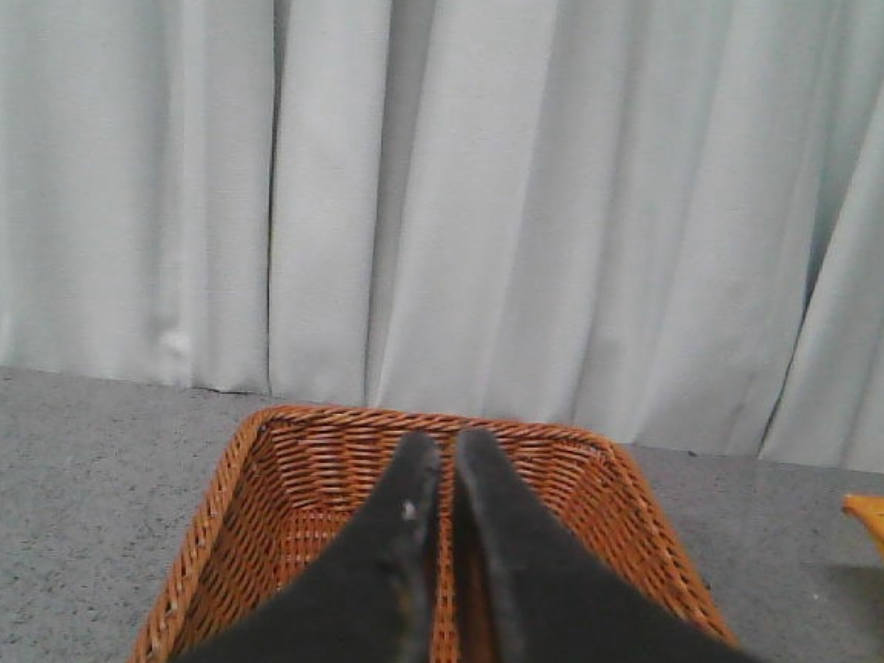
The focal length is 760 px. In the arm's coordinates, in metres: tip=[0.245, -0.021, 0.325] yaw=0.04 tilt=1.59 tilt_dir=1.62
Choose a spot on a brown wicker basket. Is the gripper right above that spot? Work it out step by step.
Brown wicker basket: at (299, 466)
Spot straight below the gripper: below the image
Gap right in the image: about -0.054 m
Gap up in the image: about 0.322 m
Image right, in the arm's axes = (cos(yaw), sin(yaw)) = (cos(0.04), sin(0.04)) = (0.999, 0.040)
Image up, in the arm's axes = (-sin(yaw), cos(yaw)) = (-0.040, 0.999)
Move = gap right * image right + gap up * image up = -0.054 * (0.999, 0.040) + 0.322 * (-0.040, 0.999) = (-0.067, 0.320) m
Goal = tip + move = (0.245, -0.021) + (-0.067, 0.320) = (0.178, 0.299) m
Distance to move = sqrt((-0.067)^2 + 0.320^2) = 0.327 m
Lined up (within 0.02 m)? 0.327 >= 0.02, so no
